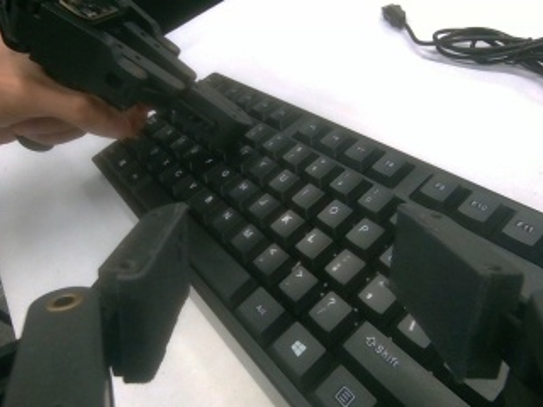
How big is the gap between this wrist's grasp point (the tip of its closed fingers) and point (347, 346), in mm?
60

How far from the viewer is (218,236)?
196mm

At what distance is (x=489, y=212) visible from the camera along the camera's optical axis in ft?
0.526

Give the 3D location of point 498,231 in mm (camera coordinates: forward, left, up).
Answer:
(155, -94, -12)

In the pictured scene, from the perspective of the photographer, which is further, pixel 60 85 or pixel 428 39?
pixel 428 39

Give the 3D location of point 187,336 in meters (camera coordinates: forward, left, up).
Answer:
(0.180, 0.041, -0.066)

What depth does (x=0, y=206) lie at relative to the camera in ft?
0.969

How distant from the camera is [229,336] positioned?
0.175 meters

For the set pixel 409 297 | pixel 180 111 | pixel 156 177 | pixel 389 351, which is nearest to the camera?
pixel 409 297

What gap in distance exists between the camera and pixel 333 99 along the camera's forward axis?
0.927 ft

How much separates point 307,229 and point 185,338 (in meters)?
0.080

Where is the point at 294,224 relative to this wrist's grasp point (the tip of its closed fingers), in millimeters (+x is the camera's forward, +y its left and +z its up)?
(71, -7, -4)

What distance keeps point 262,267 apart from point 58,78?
14.5 centimetres

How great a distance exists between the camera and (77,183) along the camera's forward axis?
0.290 meters

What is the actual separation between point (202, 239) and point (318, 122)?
0.333 ft

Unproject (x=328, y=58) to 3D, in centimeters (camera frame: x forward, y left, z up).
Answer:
(32.5, -5.0, 12.7)

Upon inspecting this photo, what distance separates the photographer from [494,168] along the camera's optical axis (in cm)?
20.4

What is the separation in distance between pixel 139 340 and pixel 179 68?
18.3 cm

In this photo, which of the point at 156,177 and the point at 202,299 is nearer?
the point at 202,299

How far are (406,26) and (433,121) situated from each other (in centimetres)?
12.3

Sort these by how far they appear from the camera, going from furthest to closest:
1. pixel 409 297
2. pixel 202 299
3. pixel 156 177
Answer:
pixel 156 177
pixel 202 299
pixel 409 297

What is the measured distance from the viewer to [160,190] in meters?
0.231

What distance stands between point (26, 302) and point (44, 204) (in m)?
0.091

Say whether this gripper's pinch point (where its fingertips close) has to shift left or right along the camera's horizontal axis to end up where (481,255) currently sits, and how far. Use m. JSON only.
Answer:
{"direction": "right", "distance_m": 0.036}

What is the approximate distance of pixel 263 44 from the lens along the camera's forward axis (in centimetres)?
37.5

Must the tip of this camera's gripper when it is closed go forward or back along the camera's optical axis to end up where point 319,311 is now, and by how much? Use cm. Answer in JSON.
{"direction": "forward", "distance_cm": 3.9}

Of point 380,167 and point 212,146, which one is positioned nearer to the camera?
point 380,167
